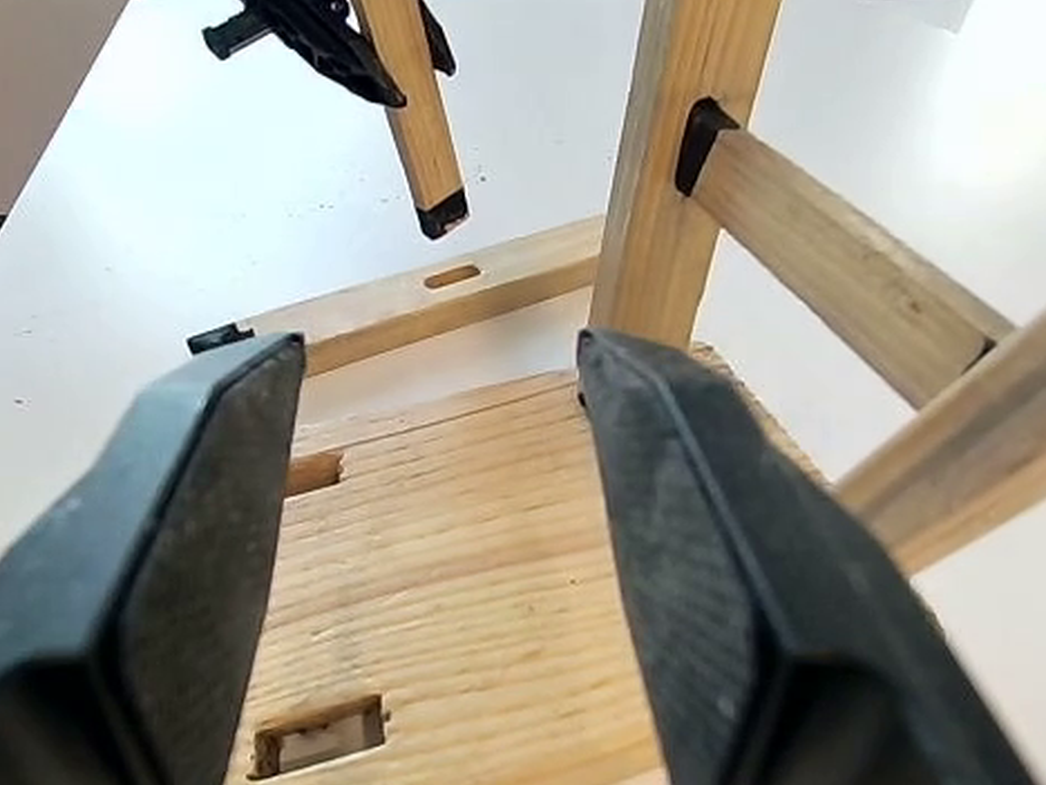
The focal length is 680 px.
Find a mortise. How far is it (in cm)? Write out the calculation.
Pixel: (340, 730)
Endpoints: (254, 755), (385, 717)
Apparent size = √((385 - 254)² + (755 - 717)²) = 136 px
Actual size ≈ 3.6 cm
Distance = focal length · actual size / apparent size = 680 · 3.6 / 136 = 18.0 cm
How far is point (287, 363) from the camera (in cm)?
9.6
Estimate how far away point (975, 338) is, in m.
0.132
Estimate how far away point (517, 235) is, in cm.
39.6
